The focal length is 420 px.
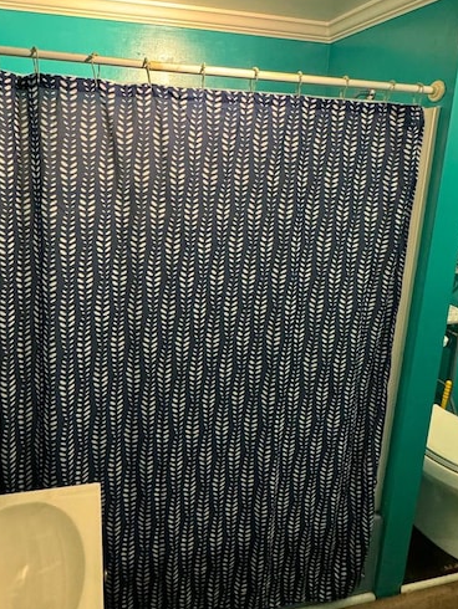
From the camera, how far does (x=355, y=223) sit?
4.71 ft

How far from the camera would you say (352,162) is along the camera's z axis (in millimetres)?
1349

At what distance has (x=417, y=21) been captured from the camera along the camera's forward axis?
1474mm

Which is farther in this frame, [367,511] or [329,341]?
[367,511]

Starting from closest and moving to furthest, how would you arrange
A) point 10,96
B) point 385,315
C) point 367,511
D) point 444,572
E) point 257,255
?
point 10,96
point 257,255
point 385,315
point 367,511
point 444,572

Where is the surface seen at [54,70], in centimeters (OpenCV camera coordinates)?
(-85, -114, 179)

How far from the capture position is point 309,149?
129 cm

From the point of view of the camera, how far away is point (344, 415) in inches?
67.3

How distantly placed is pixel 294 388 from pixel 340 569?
86 cm

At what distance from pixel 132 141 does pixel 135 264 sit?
367mm

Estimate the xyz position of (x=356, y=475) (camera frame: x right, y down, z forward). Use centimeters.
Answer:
(48, 63, 184)

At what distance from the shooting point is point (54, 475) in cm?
142

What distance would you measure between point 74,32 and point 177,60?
0.50 metres

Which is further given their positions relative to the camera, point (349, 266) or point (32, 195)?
point (349, 266)

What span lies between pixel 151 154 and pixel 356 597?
201cm

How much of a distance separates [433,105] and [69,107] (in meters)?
1.24

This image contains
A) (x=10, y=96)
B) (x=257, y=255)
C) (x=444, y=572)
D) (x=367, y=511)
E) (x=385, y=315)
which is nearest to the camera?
(x=10, y=96)

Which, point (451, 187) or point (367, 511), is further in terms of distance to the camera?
point (367, 511)

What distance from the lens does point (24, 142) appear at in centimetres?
104

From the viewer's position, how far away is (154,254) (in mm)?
1255

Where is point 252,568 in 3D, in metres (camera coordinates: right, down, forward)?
(0.07, 0.97, 1.82)

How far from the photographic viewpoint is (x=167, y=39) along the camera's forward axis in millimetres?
1810

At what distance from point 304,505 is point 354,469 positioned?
24cm
